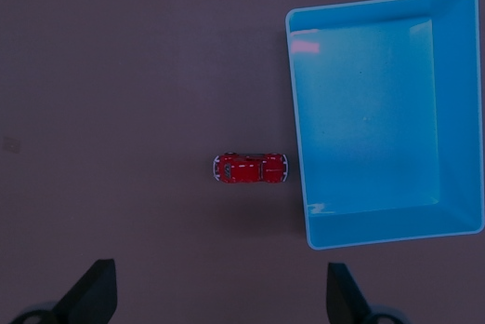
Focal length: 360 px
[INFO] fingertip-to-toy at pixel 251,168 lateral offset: right by 1.8 cm
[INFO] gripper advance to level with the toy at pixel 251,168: 37.1 cm
